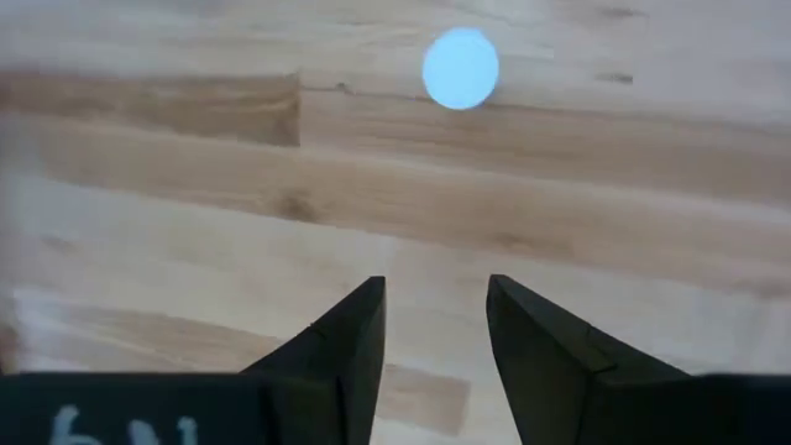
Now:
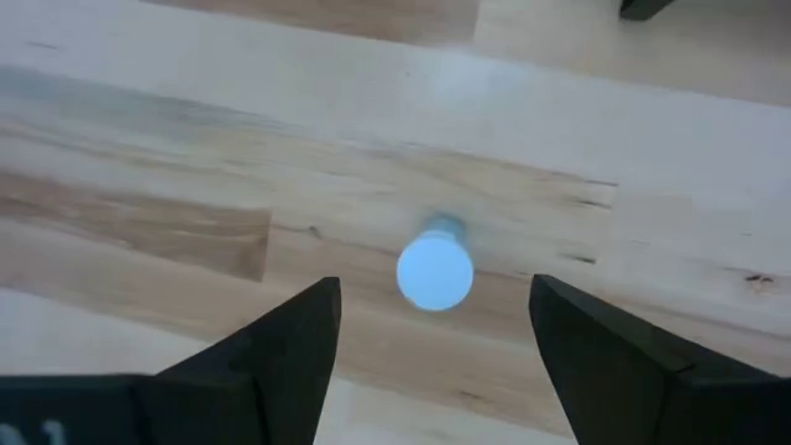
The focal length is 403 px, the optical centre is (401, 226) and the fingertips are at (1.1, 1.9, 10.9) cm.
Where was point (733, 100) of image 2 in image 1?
out of view
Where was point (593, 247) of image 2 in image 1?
[628, 65]
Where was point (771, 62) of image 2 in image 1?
out of view
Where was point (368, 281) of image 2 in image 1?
[401, 132]
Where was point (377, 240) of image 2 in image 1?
[406, 87]
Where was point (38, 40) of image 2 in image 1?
out of view
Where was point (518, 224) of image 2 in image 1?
[547, 50]
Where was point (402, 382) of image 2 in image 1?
[442, 231]
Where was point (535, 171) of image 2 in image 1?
out of view
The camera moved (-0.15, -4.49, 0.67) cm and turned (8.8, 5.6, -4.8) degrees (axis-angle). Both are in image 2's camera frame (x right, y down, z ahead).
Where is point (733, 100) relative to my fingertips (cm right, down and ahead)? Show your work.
Same point in image 1: out of view, so can't triangulate
Depth: about 16.5 cm
Right of the camera: about 13.8 cm
Down from the camera: about -5.2 cm
From the fingertips = (right, down, depth) - fingertips = (13.8, -5.2, 16.5) - (1.1, 1.9, 10.9) = (12.7, -7.1, 5.6) cm
Would closing now pinch that exact spot? no
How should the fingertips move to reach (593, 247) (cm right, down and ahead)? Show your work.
Same point in image 1: (628, 65)
Lens distortion: small
Without the rotation = (628, 65) rotated by (-8.8, -5.6, 4.8) degrees = (579, 155)
Shift in y = 155 - 247 = -92 px
Pixels from centre = 155 - 226 = -71 px
Depth = (focal length * move down - pixels from centre * move ahead) / shift = (403 * (-4.49) - (-71) * 0.67) / (-92) = (-1809.47 - (-47.57)) / (-92) = -1761.9 / (-92) = 19.2 cm
Right of the camera = (x - centre x) * depth / focal length = (593 - 401) * 19.2 / 403 = 9.1 cm
Down from the camera = (y - centre y) * depth / focal length = (247 - 226) * 19.2 / 403 = 1.0 cm
From the fingertips = (right, down, depth) - fingertips = (9.1, 1.0, 19.2) - (1.1, 1.9, 10.9) = (8.0, -0.9, 8.3) cm
Would closing now pinch that exact spot? no
